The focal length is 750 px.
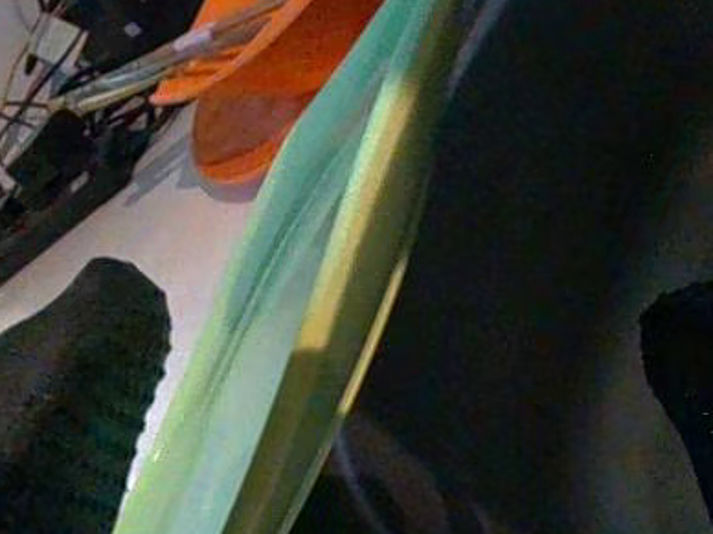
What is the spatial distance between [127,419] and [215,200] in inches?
13.57

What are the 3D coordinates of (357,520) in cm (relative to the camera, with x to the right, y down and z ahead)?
(0.0, 7.2, 21.0)

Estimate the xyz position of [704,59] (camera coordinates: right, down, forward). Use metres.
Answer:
(0.174, -0.105, 0.363)

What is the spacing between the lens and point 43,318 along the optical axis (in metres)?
0.080

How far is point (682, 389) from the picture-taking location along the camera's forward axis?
0.295 ft

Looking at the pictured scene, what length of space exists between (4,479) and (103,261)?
0.037 m

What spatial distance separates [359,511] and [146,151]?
44.9cm

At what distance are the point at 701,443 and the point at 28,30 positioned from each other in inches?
35.93

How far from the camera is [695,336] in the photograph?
0.290ft

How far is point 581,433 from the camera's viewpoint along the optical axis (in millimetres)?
313

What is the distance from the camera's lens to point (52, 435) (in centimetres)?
6.7

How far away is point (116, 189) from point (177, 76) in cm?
19.4

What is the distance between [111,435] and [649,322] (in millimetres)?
69

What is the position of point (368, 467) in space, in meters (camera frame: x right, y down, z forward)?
(0.003, 0.064, 0.238)

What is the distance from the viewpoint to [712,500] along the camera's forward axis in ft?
0.271

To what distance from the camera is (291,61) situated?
33.7cm

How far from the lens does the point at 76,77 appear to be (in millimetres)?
713

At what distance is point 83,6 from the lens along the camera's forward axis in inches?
26.83
